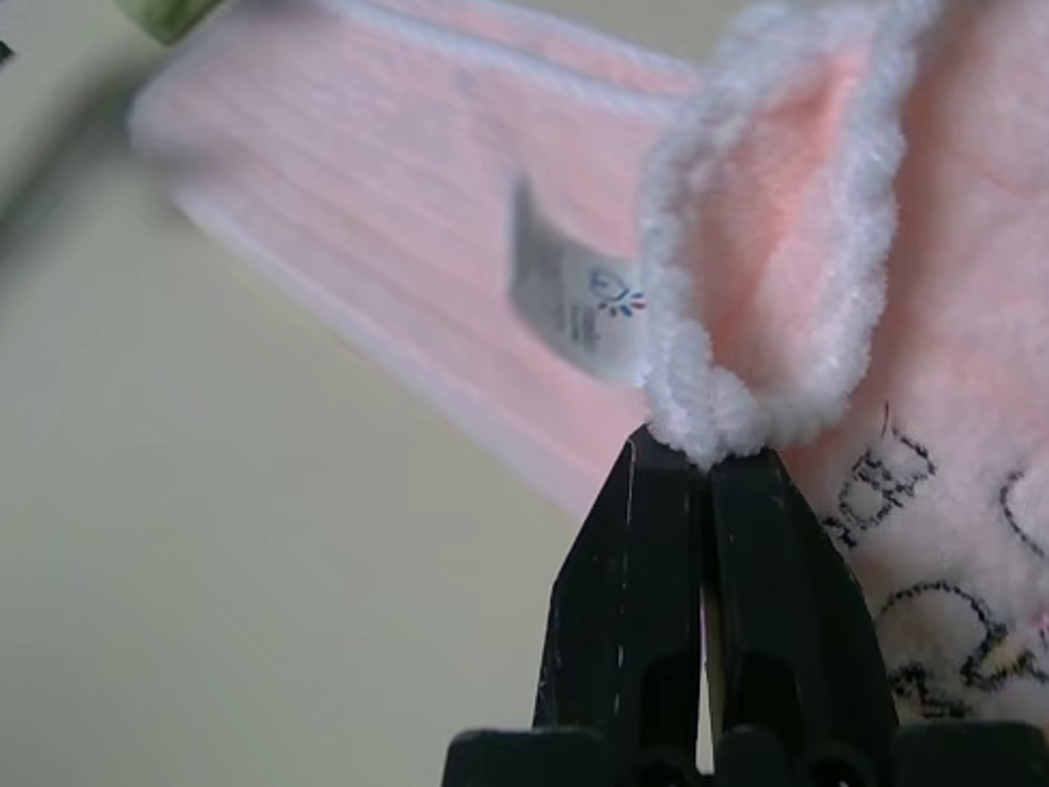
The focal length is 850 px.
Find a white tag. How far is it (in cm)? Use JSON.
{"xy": [579, 300], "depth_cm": 22.5}
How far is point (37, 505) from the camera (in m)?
0.272
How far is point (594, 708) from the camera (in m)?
0.077
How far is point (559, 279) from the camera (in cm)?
23.2
